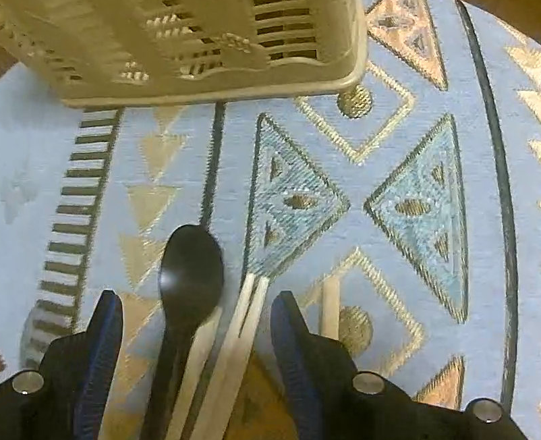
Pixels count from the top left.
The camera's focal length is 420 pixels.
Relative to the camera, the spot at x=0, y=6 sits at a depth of 14.2 centimeters.
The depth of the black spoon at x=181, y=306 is 16.6 centimeters.
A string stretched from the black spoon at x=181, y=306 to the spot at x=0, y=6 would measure 16.1 centimeters.
